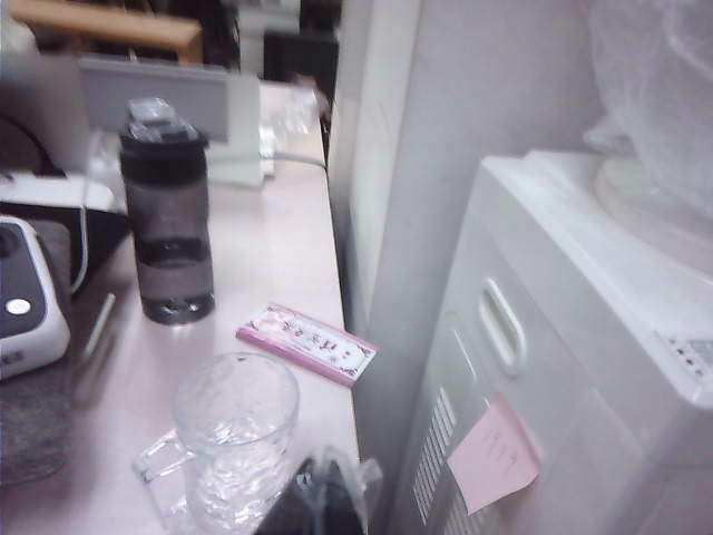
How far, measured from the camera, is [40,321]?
344 mm

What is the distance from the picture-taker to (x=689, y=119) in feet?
0.94

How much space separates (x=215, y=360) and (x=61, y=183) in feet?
1.20

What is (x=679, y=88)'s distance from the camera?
28.6 cm

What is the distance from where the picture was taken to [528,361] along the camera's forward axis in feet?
1.14

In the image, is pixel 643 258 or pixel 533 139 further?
pixel 533 139

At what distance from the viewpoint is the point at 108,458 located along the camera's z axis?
1.263 feet

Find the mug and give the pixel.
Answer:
[236, 440]

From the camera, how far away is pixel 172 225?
0.46m

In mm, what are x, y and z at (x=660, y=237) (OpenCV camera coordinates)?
(174, -18, 300)

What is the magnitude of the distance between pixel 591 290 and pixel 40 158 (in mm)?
682

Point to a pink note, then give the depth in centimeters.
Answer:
(496, 451), 37.9 centimeters

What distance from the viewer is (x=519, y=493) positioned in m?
0.36

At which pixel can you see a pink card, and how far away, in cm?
[306,340], 50.4 cm

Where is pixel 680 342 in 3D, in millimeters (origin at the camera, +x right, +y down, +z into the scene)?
(143, 34, 232)

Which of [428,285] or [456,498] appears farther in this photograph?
[428,285]

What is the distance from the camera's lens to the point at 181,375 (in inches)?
18.05

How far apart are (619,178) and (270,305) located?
35.1 cm

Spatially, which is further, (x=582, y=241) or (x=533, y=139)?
(x=533, y=139)

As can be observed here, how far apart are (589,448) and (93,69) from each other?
0.72m
